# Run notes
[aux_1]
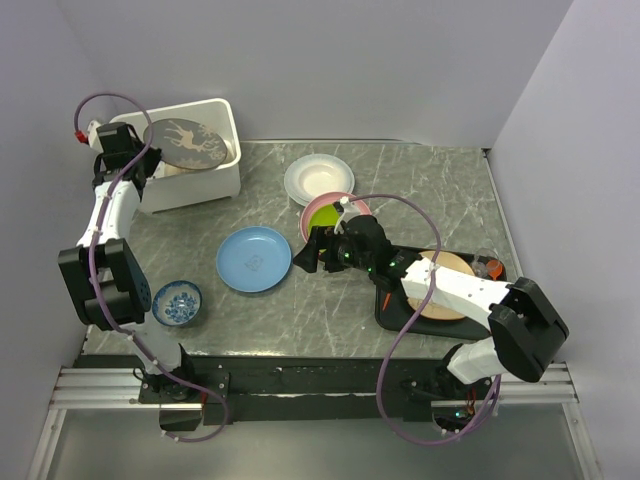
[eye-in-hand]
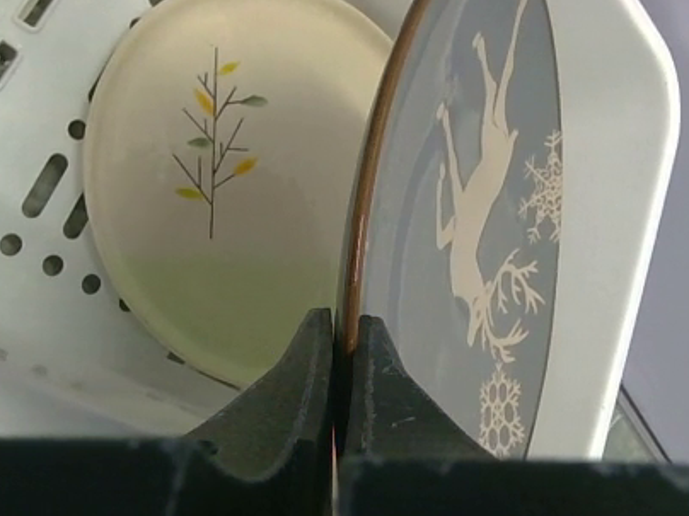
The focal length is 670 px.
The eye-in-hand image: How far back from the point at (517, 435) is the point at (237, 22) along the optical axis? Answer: 4.6 cm
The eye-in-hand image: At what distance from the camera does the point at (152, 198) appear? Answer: 29.8 cm
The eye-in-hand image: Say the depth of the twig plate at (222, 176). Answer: 31.9 cm
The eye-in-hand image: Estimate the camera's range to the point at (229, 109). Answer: 32.2 cm
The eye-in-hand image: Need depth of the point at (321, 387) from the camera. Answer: 9.9 cm
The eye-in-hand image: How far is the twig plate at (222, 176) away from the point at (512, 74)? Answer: 14.7 cm
